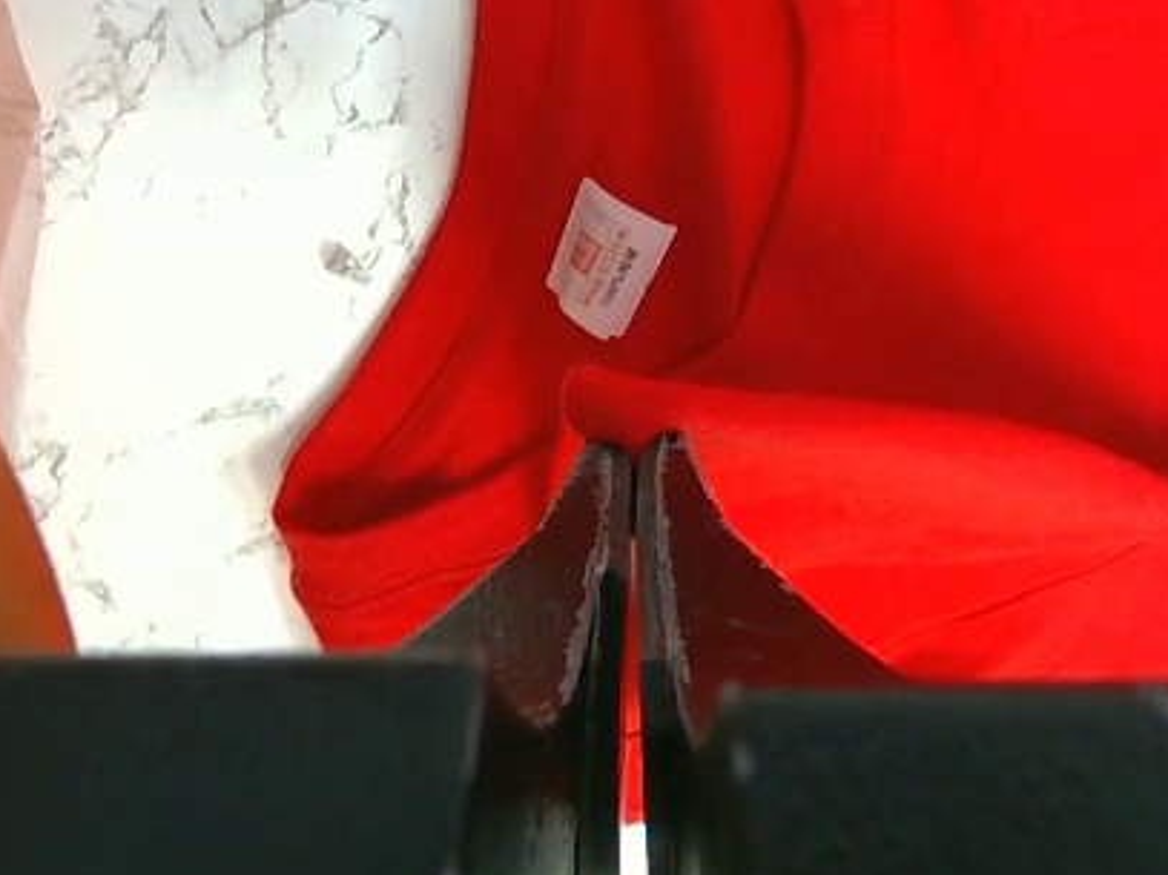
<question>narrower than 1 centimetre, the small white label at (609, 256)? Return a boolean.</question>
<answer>False</answer>
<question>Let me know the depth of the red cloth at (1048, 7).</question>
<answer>About 25.1 centimetres.</answer>
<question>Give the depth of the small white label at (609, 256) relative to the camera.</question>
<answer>About 22.7 centimetres.</answer>
